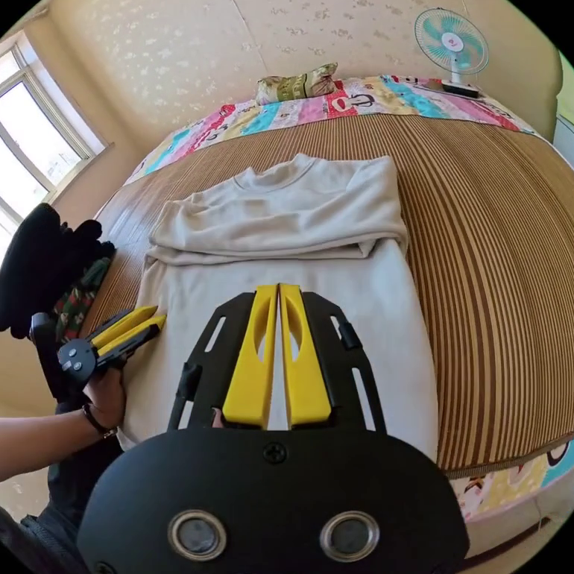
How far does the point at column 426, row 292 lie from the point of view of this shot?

About 23.0 centimeters

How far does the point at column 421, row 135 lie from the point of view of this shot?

About 41.7 centimeters

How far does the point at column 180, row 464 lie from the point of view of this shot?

About 3.7 centimeters

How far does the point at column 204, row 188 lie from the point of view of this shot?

About 53.5 centimeters

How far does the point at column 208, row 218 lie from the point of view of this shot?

About 38.3 centimeters

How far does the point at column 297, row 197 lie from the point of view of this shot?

About 37.3 centimeters

